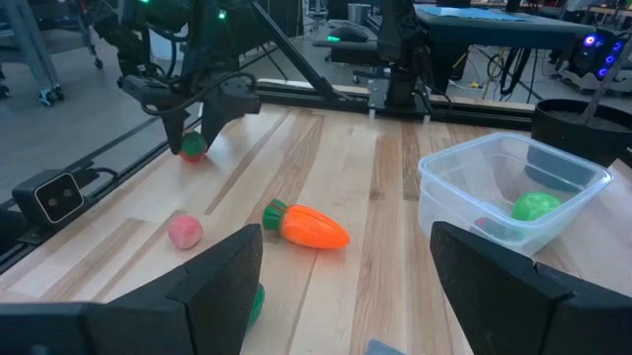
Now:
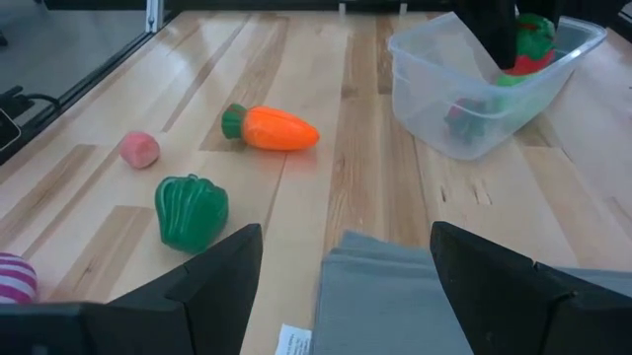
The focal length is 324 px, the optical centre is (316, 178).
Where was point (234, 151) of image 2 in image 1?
[270, 242]
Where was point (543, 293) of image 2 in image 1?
on the gripper
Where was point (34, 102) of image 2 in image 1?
[99, 174]
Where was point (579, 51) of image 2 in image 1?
[588, 191]
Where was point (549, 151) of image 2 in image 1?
hidden
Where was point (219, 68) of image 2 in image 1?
[259, 158]
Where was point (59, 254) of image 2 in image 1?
hidden
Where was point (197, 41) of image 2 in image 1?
[241, 130]
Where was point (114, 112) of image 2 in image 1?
[163, 190]
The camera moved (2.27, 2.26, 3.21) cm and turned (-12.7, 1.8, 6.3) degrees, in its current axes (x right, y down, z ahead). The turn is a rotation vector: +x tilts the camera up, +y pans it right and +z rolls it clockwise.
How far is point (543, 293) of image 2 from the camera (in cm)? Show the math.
Same point in image 1: it moves with the camera, so can't triangulate
Depth by eye ≈ 6.0 cm
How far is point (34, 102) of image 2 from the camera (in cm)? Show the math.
Same point in image 1: (99, 174)
Lens distortion: small
Corrected for the turn = (99, 174) rotated by (12.7, -1.8, -6.3) degrees = (76, 126)
Parallax in x = 76 - 34 = 42 px
Pixels from centre = 76 - 316 = -240 px
Depth = (focal length × move right - pixels from centre × move ahead) / parallax = (324 × 2.27 - (-240) × 3.21) / 42 = (735.48 - (-770.4)) / 42 = 1505.88 / 42 = 35.9 cm
